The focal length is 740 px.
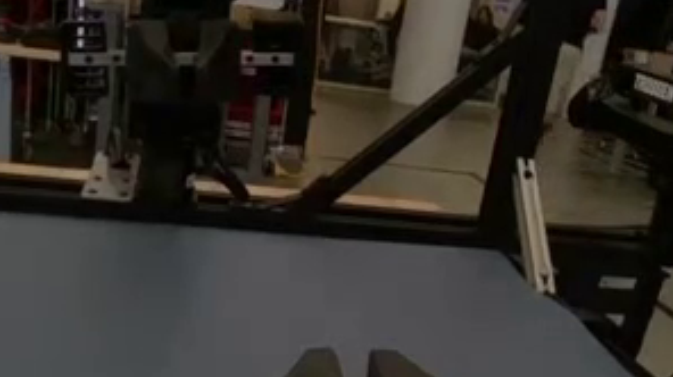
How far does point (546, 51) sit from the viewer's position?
0.796 meters

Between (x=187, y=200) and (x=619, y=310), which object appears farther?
(x=619, y=310)

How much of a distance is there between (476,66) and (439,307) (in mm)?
281

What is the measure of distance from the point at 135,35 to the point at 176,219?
256 mm

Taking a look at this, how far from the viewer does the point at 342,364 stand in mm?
512

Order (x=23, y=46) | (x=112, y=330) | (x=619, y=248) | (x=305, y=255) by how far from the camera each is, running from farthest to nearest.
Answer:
(x=23, y=46)
(x=619, y=248)
(x=305, y=255)
(x=112, y=330)

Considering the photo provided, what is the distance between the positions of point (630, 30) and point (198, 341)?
537.9cm

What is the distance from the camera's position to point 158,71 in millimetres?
526

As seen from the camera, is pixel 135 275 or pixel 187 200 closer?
pixel 135 275

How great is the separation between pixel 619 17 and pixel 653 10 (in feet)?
0.781

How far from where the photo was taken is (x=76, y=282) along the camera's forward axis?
0.575 metres

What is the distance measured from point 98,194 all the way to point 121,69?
0.685ft

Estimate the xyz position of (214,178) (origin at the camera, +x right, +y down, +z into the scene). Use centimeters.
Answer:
(-13.5, -1.0, 80.7)

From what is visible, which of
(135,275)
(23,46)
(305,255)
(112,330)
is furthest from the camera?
(23,46)

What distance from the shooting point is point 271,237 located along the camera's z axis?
2.489ft

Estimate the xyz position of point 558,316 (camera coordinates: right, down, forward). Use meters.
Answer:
(0.199, 0.117, 0.667)

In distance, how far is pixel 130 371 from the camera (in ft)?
1.496

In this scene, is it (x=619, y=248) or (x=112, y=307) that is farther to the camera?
(x=619, y=248)

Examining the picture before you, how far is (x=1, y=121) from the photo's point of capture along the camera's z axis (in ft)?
9.090

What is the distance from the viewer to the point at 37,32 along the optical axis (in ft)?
9.316

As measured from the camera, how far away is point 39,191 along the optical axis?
736mm

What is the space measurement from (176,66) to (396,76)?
497.9 centimetres

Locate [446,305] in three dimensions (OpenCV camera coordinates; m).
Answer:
(0.096, 0.104, 0.650)
